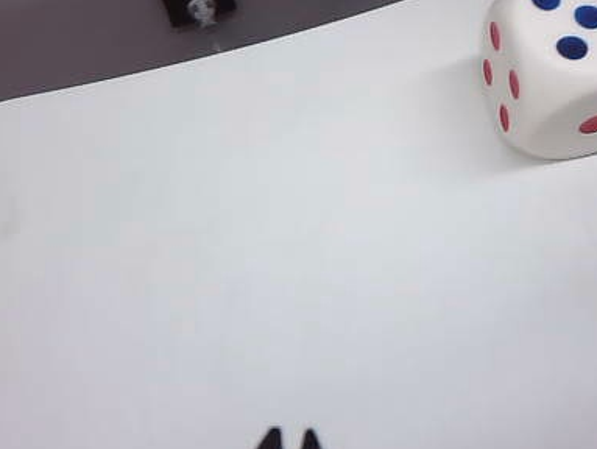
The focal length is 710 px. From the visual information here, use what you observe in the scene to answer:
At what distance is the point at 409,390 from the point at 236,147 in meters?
0.177

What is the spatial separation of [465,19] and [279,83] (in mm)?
133

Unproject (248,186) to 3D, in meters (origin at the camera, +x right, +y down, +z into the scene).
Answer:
(-0.030, -0.023, 0.424)

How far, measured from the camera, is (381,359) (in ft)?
1.231

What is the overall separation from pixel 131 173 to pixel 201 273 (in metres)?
0.080

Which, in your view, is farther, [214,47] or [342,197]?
[214,47]

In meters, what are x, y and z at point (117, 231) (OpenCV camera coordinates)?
(-0.104, 0.004, 0.420)

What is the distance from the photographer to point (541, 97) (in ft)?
1.162

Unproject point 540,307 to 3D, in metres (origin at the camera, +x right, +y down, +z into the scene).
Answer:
(0.131, 0.045, 0.378)

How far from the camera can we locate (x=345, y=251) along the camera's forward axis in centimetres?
40.2

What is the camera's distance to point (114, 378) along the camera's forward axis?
0.386 m

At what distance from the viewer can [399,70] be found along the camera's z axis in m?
0.448

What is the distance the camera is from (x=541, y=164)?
0.412m

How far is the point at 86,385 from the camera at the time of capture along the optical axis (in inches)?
15.18

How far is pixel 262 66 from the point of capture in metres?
0.457

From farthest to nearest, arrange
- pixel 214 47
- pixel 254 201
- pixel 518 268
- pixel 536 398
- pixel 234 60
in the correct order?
pixel 214 47, pixel 234 60, pixel 254 201, pixel 518 268, pixel 536 398

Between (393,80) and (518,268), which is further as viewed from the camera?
(393,80)

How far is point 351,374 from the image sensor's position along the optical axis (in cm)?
37.4

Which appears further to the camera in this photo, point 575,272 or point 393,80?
point 393,80

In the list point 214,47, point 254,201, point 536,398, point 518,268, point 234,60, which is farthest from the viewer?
point 214,47

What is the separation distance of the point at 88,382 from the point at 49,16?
62.2 centimetres

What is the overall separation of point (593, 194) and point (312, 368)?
190 mm

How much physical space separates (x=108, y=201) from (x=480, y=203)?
0.219m
